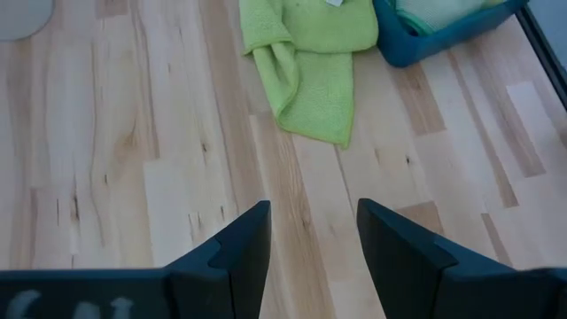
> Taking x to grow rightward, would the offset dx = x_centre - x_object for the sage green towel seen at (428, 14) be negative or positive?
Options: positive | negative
negative
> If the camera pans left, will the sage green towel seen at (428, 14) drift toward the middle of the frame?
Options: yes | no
no
